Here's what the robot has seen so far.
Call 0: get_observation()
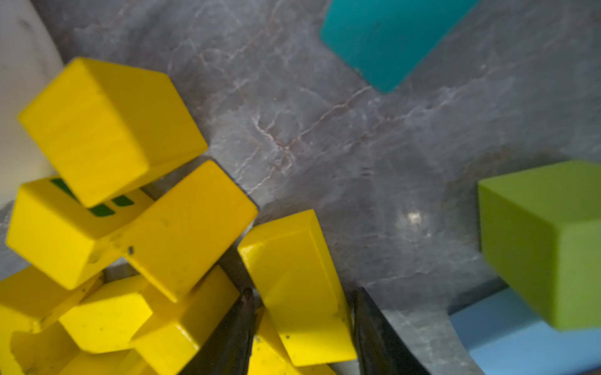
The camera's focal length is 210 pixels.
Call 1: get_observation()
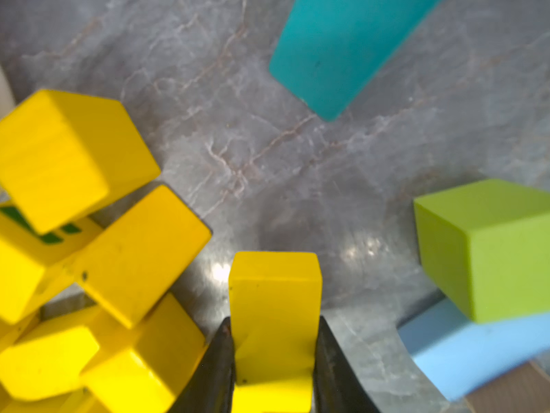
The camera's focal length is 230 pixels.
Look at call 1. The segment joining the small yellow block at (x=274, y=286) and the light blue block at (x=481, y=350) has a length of 9 centimetres.
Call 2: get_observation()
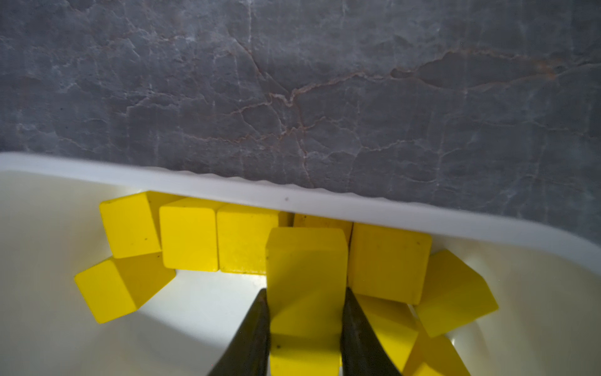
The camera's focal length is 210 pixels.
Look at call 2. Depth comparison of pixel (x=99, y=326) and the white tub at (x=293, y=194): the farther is pixel (x=99, y=326).
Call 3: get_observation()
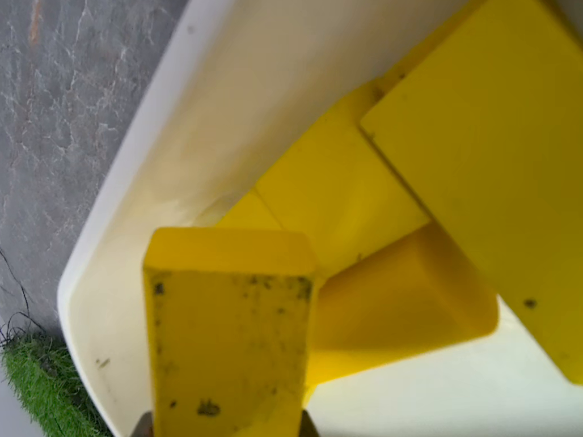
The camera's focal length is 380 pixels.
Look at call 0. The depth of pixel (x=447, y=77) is 7 centimetres.
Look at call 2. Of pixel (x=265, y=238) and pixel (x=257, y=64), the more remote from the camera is pixel (x=257, y=64).
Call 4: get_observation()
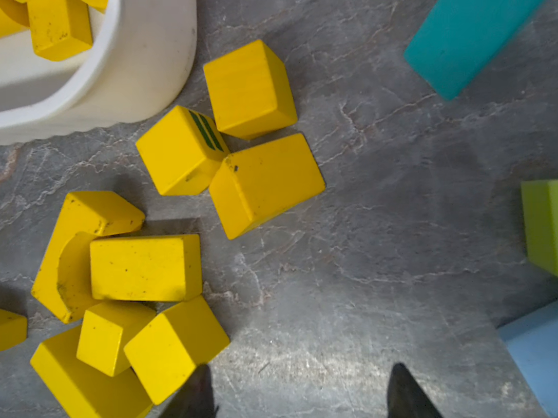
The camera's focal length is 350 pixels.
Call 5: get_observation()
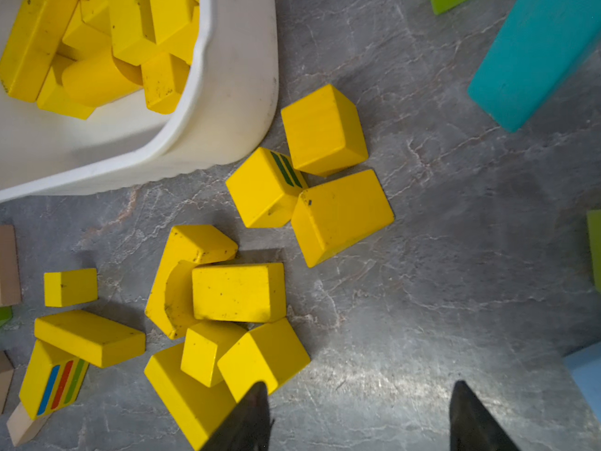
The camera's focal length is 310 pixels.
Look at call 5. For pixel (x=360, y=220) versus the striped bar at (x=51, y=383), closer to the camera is pixel (x=360, y=220).
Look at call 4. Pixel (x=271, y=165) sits 16 centimetres from the camera.
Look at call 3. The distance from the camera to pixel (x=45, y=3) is 16 centimetres.
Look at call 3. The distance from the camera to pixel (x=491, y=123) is 7 centimetres.
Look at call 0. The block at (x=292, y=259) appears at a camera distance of 8 centimetres.
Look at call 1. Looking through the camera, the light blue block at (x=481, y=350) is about 9 centimetres away.
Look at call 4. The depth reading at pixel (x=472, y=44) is 13 centimetres.
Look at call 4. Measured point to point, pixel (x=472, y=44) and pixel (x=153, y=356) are 18 centimetres apart.
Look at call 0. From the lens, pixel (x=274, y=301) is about 8 centimetres away.
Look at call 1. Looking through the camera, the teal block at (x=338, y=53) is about 7 centimetres away.
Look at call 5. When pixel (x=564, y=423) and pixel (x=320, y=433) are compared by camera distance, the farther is pixel (x=320, y=433).
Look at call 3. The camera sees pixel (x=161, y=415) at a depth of 7 centimetres.
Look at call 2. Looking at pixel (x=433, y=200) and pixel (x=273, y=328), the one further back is pixel (x=433, y=200).
